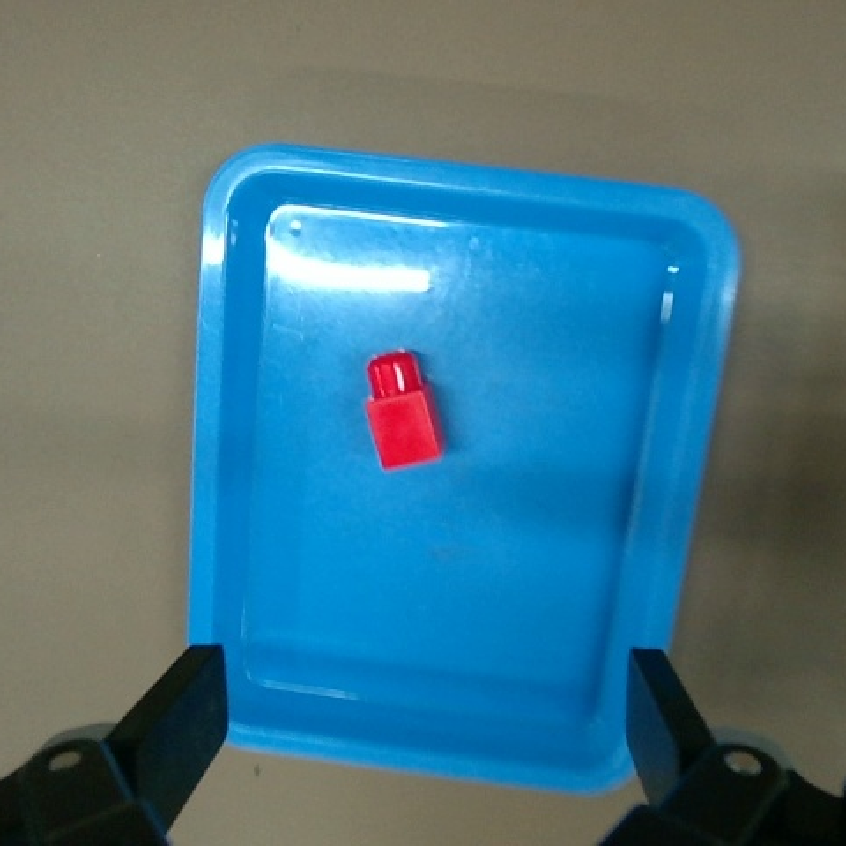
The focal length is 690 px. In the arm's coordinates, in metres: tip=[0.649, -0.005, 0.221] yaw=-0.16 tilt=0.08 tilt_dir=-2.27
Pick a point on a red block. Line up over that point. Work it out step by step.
Red block: pixel (402, 409)
Spot straight below the gripper: (468, 477)
Error right in the image: about -0.031 m
Error up in the image: about 0.043 m
Image right, in the arm's axes = (cos(yaw), sin(yaw)) = (cos(-0.16), sin(-0.16)) = (0.987, -0.159)
Image up, in the arm's axes = (-sin(yaw), cos(yaw)) = (0.159, 0.987)
Move = error right * image right + error up * image up = -0.031 * (0.987, -0.159) + 0.043 * (0.159, 0.987) = (-0.024, 0.047) m
Target = tip + move = (0.649, -0.005) + (-0.024, 0.047) = (0.625, 0.042) m
Length of the move = sqrt((-0.024)^2 + 0.047^2) = 0.053 m
Already lined up (within 0.02 m)? 0.053 >= 0.02, so no
